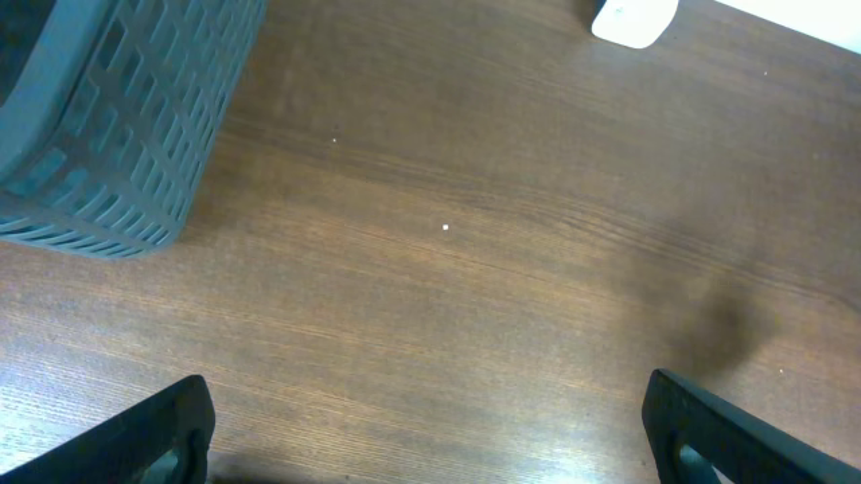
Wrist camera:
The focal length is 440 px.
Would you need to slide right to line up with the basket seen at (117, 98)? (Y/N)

N.

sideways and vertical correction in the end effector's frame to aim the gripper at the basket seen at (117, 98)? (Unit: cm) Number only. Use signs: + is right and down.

(-17.7, -3.8)

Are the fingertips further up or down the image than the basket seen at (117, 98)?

Down.

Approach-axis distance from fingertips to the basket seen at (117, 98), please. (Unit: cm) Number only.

18.4

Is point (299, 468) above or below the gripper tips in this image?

Below.

